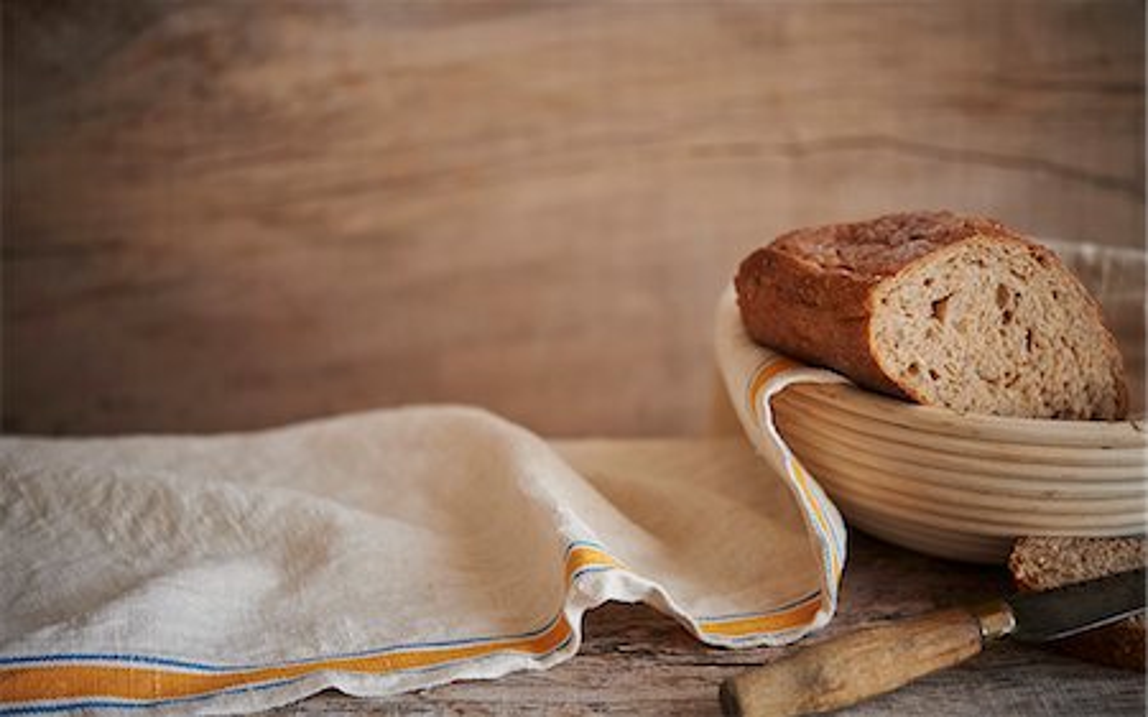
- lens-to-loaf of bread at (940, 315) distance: 718 mm
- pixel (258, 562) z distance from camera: 754 mm
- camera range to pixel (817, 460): 751 mm
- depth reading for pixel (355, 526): 770 mm
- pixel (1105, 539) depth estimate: 716 mm
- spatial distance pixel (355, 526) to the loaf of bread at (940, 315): 283 mm
